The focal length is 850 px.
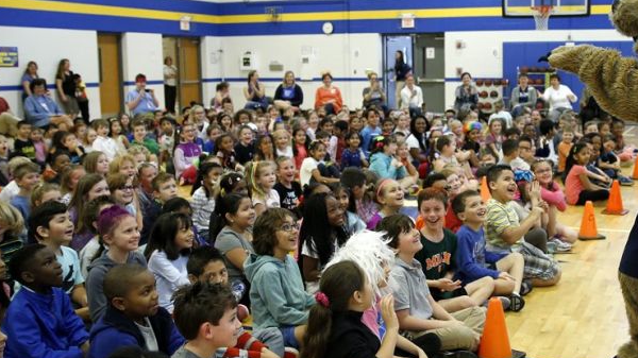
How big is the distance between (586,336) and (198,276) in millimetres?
2226

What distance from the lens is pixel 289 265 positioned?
4848 mm

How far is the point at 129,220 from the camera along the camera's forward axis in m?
4.25

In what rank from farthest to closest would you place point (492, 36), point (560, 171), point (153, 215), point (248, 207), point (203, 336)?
1. point (492, 36)
2. point (560, 171)
3. point (153, 215)
4. point (248, 207)
5. point (203, 336)

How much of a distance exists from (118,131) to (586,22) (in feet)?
35.6

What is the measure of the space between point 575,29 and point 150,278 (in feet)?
51.8

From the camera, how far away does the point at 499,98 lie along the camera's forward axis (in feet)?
54.3

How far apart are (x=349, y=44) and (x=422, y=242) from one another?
15389 millimetres

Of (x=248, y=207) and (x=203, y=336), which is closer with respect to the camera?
(x=203, y=336)

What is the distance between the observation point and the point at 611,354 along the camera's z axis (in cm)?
438

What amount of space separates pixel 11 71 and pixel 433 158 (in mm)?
9198

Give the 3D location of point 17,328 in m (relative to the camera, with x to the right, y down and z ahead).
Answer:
(-1.34, 0.68, 4.16)

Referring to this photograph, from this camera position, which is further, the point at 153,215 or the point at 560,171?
the point at 560,171

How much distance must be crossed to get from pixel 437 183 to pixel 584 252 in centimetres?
173

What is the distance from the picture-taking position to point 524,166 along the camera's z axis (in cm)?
734

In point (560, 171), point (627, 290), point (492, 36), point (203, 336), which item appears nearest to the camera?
point (203, 336)

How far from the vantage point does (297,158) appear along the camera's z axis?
933 cm

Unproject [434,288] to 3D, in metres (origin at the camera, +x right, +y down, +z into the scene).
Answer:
(0.68, 0.65, 5.00)

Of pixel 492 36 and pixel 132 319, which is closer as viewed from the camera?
pixel 132 319

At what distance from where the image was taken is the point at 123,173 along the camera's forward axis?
617cm

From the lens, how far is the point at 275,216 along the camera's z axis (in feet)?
15.1

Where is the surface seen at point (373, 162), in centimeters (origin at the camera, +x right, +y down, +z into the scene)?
(58, -18, 885)

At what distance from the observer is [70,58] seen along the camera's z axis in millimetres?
16975
